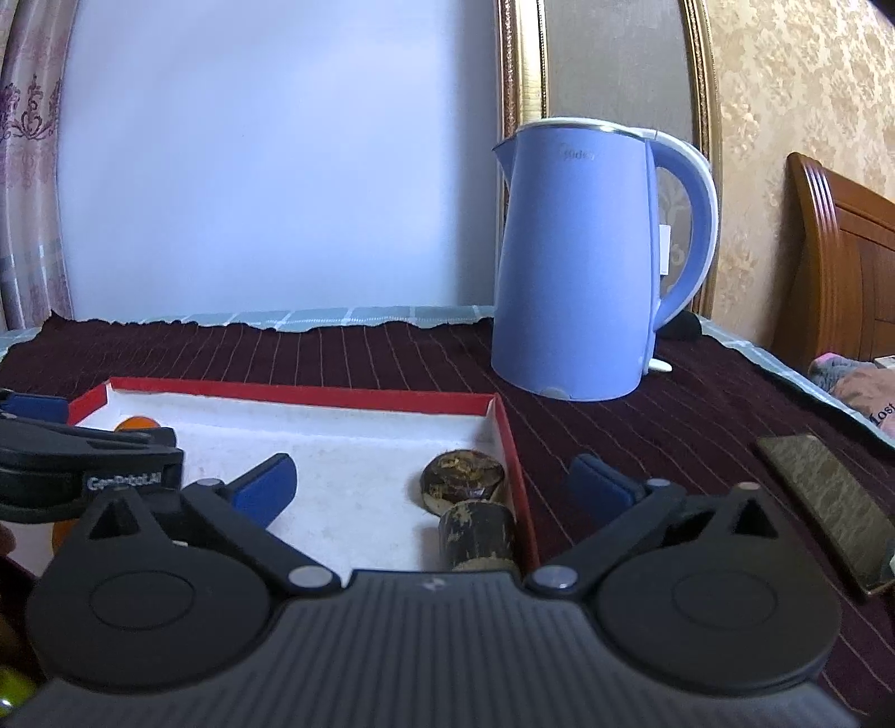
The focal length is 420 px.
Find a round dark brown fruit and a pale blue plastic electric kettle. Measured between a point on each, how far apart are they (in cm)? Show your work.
Round dark brown fruit: pixel (458, 476), depth ≈ 20.5 cm
Pale blue plastic electric kettle: pixel (579, 309), depth ≈ 32.1 cm
Offset in the image plane ≈ 14.4 cm
Depth offset = 32.1 − 20.5 = 11.6 cm
Straight-line distance = √(offset in the image plane² + depth offset²) = √(14.4² + 11.6²) = 18.5 cm
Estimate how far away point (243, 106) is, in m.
0.710
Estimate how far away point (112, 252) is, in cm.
83.9
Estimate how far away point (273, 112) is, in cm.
71.4
